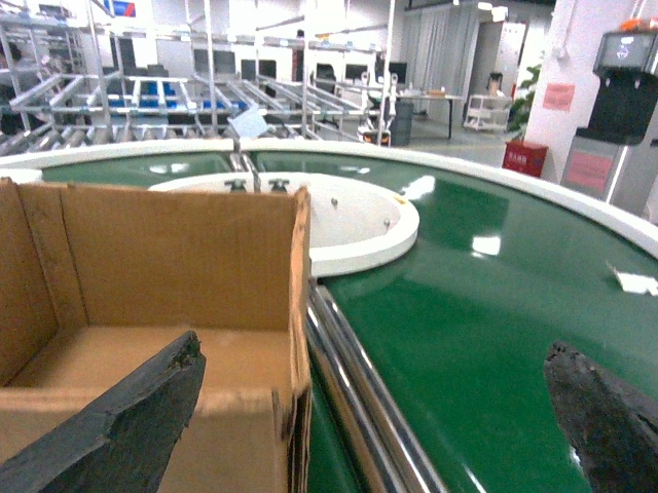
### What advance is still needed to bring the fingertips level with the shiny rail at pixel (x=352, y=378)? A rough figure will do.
27 centimeters

